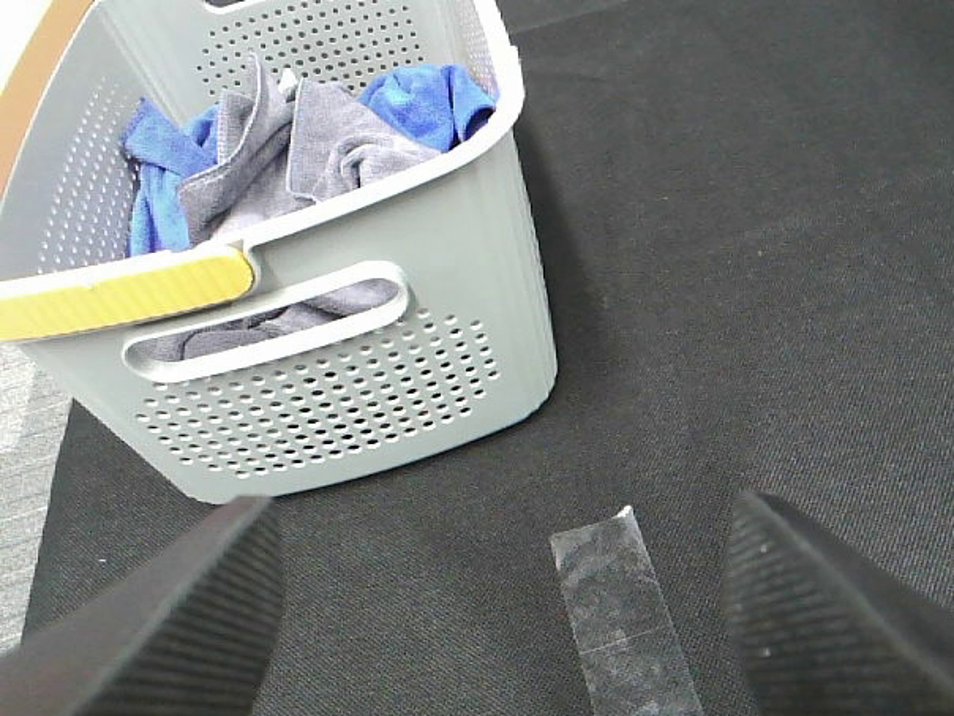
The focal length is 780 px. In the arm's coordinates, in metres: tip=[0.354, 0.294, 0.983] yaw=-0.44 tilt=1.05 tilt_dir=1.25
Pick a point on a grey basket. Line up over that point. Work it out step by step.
Grey basket: pixel (381, 411)
Where the gripper would land: below the image
Gap right in the image ≈ -0.096 m
Gap up in the image ≈ 0.167 m
Image right, in the arm's axes = (cos(yaw), sin(yaw)) = (cos(-0.44), sin(-0.44)) = (0.905, -0.426)
Image up, in the arm's axes = (-sin(yaw), cos(yaw)) = (0.426, 0.905)
Move = gap right * image right + gap up * image up = -0.096 * (0.905, -0.426) + 0.167 * (0.426, 0.905) = (-0.016, 0.192) m
New position = tip + move = (0.354, 0.294) + (-0.016, 0.192) = (0.338, 0.486) m
Distance to move = sqrt((-0.016)^2 + 0.192^2) = 0.193 m
Lined up before the move (within 0.02 m)? 0.193 >= 0.02, so no
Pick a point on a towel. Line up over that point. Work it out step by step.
Towel: pixel (340, 133)
Where the gripper would land: below the image
Gap right in the image ≈ -0.128 m
Gap up in the image ≈ 0.347 m
Image right, in the arm's axes = (cos(yaw), sin(yaw)) = (cos(-0.44), sin(-0.44)) = (0.905, -0.426)
Image up, in the arm's axes = (-sin(yaw), cos(yaw)) = (0.426, 0.905)
Move = gap right * image right + gap up * image up = -0.128 * (0.905, -0.426) + 0.347 * (0.426, 0.905) = (0.032, 0.369) m
New position = tip + move = (0.354, 0.294) + (0.032, 0.369) = (0.386, 0.663) m
Distance to move = sqrt(0.032^2 + 0.369^2) = 0.370 m
Lined up before the move (within 0.02 m)? 0.370 >= 0.02, so no
